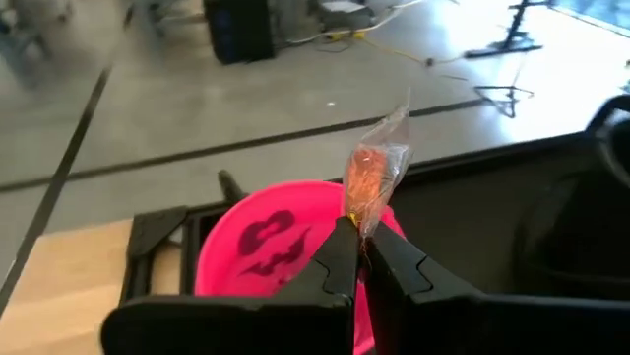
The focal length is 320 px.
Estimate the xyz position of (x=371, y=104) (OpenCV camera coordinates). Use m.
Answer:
(0.357, -0.510, 2.121)

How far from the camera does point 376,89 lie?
225.5 cm

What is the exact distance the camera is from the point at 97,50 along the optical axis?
9.125ft

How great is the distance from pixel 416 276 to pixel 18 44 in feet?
10.957

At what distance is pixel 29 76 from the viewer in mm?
2302

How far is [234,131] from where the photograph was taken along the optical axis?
1929 millimetres

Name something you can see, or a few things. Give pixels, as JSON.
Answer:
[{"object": "clear twisted wrapper", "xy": [372, 176]}]

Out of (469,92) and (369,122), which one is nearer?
(369,122)

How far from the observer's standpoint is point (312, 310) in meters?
0.035

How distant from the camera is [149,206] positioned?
1512 millimetres

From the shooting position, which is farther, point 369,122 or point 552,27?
point 552,27

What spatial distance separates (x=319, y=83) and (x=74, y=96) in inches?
69.22

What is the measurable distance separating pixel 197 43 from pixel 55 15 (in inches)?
72.70

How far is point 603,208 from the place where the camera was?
271mm

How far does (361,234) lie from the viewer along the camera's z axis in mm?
92

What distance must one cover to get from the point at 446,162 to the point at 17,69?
302.6cm

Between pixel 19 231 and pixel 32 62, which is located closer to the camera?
pixel 19 231

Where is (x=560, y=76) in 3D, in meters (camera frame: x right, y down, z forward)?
(1.818, -0.781, 2.361)
